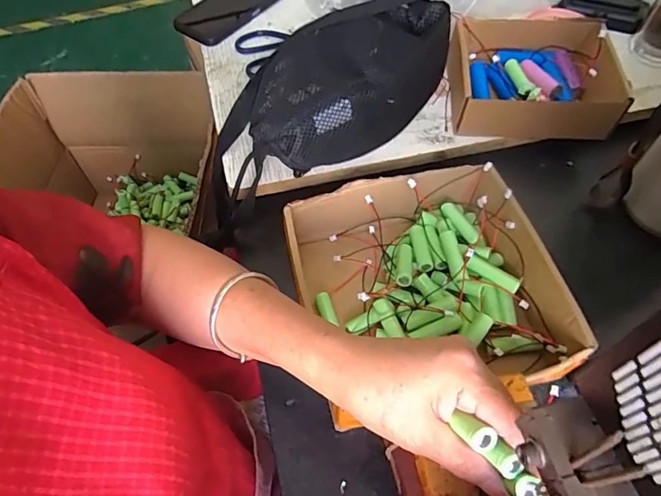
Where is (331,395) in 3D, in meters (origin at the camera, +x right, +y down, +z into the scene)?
(0.000, 0.084, 0.263)

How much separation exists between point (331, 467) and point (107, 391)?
0.20m

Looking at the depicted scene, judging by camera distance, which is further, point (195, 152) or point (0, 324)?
point (195, 152)

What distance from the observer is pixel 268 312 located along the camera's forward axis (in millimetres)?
294

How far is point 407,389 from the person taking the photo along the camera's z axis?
0.24m

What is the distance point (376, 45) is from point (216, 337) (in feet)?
1.12

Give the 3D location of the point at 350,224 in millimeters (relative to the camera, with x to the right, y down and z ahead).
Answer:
(19, -23, 477)

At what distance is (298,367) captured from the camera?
0.28 metres

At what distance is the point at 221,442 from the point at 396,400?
173 millimetres

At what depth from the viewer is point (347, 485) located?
1.174 ft

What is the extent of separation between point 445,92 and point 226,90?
0.26m

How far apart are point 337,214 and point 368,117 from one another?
4.10 inches

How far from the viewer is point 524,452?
0.20 m

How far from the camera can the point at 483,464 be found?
0.25 m

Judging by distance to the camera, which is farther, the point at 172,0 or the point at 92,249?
the point at 172,0

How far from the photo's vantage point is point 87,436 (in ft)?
0.70

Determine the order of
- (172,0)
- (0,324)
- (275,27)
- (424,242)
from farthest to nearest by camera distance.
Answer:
1. (172,0)
2. (275,27)
3. (424,242)
4. (0,324)

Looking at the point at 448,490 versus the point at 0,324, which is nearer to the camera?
the point at 0,324

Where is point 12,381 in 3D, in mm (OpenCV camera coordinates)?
(-134, 56, 187)

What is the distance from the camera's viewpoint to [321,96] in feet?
1.50

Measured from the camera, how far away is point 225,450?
0.35 metres

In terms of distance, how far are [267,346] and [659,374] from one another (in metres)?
0.20

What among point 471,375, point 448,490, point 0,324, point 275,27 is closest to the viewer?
point 0,324
